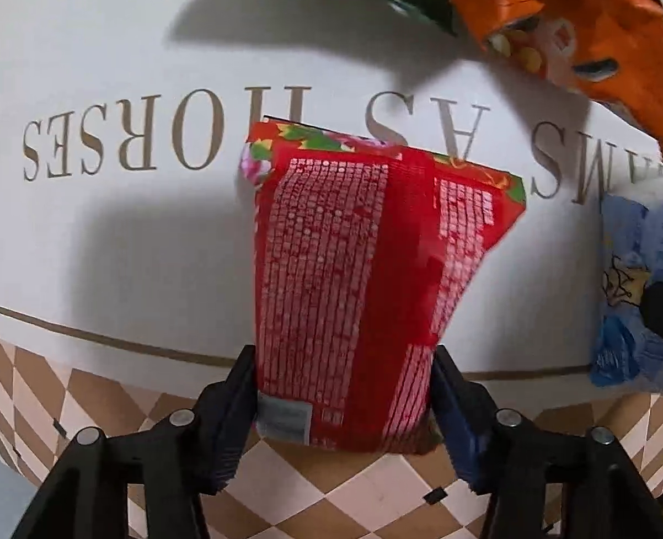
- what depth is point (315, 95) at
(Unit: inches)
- About 4.1 inches.
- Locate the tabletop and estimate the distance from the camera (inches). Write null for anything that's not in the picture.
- (64, 241), 4.8 inches
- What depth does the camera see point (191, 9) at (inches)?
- About 3.6 inches.
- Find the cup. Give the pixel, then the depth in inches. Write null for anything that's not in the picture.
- null
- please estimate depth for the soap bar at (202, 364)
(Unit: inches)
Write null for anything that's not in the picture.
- null
